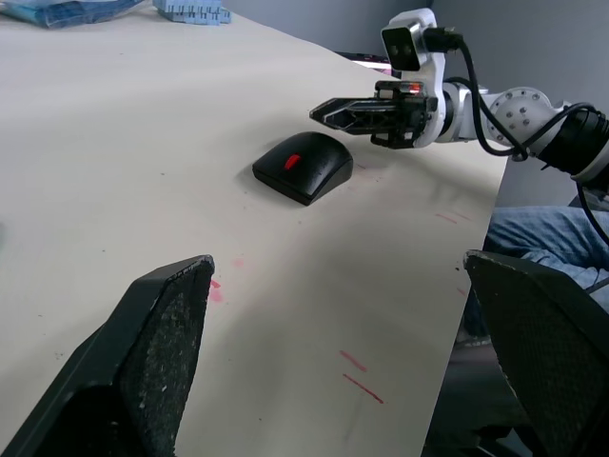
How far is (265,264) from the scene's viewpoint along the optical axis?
224 millimetres

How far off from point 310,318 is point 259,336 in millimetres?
31

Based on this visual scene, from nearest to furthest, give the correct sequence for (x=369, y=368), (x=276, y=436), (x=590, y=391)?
(x=590, y=391)
(x=276, y=436)
(x=369, y=368)

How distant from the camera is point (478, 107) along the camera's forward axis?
1.191 ft

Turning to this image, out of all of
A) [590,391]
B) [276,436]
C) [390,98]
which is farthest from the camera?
[390,98]

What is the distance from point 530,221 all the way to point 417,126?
29.69 inches

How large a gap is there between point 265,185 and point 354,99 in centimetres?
11.0

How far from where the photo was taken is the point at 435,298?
0.242 metres

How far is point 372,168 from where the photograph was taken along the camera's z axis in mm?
380

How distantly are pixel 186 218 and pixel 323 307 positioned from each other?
0.337ft

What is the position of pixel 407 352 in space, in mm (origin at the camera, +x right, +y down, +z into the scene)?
(54, 66, 199)

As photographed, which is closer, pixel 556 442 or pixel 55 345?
pixel 556 442

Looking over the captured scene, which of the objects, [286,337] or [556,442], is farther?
[286,337]

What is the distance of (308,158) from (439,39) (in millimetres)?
149

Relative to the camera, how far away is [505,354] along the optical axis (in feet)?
0.262

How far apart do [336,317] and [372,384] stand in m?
0.040

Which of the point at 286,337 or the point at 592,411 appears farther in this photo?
the point at 286,337

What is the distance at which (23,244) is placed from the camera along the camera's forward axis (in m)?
0.187

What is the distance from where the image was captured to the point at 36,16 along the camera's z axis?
0.452 meters

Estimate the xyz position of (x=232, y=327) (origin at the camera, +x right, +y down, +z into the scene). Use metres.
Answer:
(-0.035, 0.048, 0.182)

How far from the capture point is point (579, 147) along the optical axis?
35.0 centimetres

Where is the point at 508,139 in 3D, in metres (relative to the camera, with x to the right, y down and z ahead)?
(0.201, -0.087, 0.369)

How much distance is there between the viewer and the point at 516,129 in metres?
0.365
